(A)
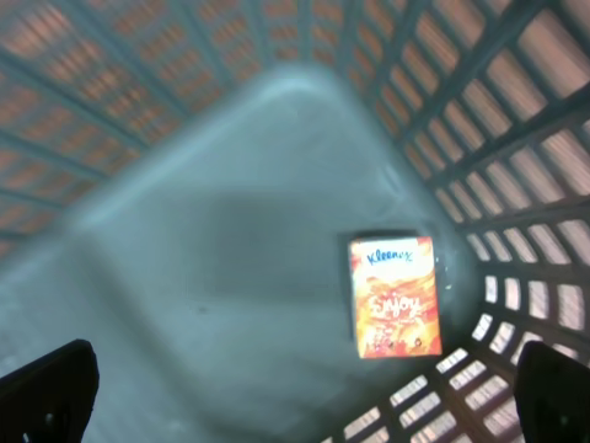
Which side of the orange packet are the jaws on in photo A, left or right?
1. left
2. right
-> 1
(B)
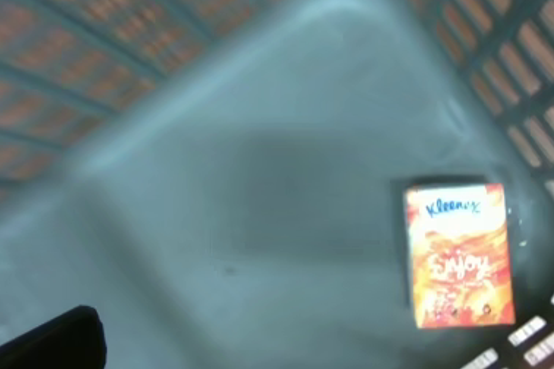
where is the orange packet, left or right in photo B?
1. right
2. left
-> 1
